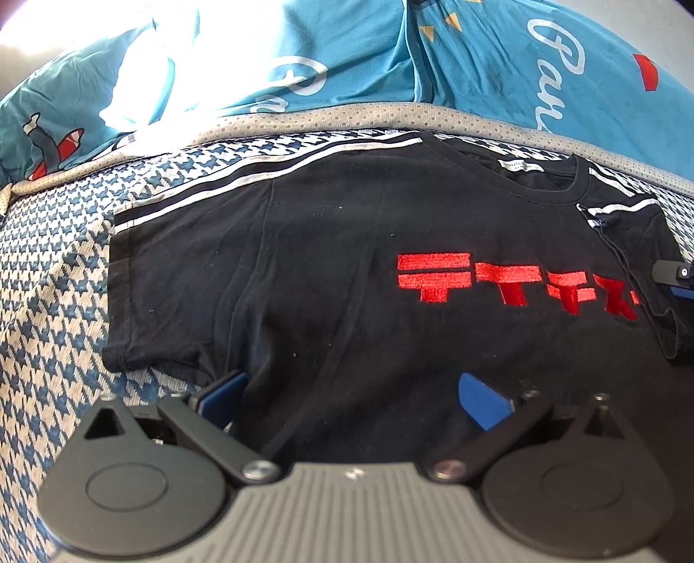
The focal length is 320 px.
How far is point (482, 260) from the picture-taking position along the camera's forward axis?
0.568 feet

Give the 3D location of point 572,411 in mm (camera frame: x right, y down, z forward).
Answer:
(68, 35, 80)

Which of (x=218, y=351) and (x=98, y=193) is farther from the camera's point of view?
(x=98, y=193)

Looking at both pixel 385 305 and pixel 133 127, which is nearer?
pixel 385 305

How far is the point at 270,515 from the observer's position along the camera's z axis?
0.047 metres

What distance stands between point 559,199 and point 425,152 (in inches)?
4.47

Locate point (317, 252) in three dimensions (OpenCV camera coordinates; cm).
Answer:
(-2.1, -2.6, 17.9)

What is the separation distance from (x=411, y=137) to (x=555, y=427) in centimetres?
23.5

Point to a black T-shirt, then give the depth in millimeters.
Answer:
(330,277), 170 millimeters

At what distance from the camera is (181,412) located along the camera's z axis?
3.15 inches

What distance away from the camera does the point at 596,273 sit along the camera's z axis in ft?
0.571

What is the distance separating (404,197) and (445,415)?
0.136 m

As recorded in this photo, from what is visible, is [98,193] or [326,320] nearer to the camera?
[326,320]

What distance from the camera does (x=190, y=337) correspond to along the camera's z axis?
15.2 centimetres

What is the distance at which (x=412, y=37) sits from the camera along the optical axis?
0.228 metres

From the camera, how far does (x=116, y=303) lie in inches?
6.44

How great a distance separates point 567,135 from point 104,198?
0.502m

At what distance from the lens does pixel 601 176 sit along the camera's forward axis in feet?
0.764
